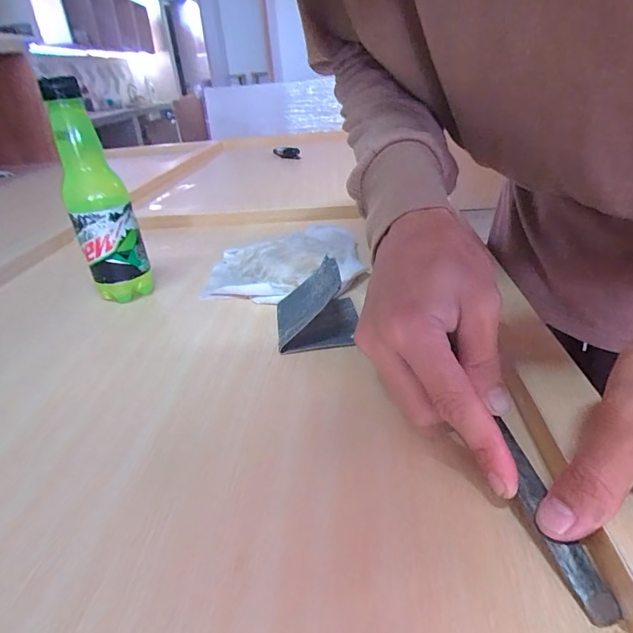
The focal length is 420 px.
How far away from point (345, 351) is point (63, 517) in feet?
0.658

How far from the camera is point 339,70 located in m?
0.363

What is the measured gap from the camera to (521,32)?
0.674 feet

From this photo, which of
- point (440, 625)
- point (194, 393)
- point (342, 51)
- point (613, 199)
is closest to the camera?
point (440, 625)

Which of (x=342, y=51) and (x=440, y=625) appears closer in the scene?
(x=440, y=625)

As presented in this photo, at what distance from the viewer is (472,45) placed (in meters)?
0.234

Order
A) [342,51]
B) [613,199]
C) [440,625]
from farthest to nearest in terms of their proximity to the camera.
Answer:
[342,51] > [613,199] > [440,625]

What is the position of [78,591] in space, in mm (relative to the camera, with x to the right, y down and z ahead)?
(-105, 122, 185)

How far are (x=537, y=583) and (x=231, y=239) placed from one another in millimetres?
503

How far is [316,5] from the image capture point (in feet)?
1.030

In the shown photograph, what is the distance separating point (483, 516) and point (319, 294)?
19.2 centimetres

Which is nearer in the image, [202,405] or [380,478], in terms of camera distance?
[380,478]

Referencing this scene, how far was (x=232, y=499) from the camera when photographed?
0.219m

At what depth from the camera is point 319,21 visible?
32.3 cm

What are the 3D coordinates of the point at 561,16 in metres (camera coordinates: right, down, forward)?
(0.109, -0.134, 0.186)

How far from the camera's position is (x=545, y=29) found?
19.5cm

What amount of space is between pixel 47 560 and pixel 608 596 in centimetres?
24.5

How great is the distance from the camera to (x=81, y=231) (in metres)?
0.385

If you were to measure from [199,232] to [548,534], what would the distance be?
21.59 inches

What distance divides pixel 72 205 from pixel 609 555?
45.6 centimetres

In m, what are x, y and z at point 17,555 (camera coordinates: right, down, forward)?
(-0.144, 0.115, 0.201)

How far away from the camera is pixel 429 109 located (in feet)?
1.066

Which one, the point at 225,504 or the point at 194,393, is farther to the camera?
the point at 194,393
